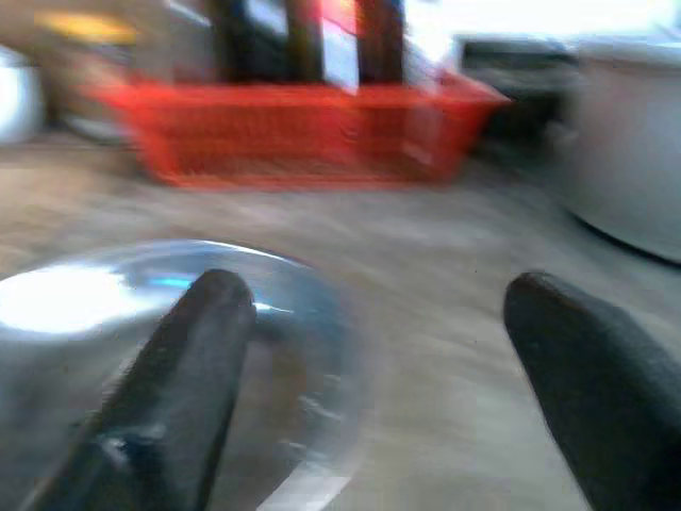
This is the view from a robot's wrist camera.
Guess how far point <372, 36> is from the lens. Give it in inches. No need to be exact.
14
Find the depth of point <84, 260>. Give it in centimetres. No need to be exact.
19
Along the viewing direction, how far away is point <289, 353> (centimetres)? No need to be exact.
19
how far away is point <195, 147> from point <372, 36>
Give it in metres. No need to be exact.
0.17
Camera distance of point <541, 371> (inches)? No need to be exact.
3
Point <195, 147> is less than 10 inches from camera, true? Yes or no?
no
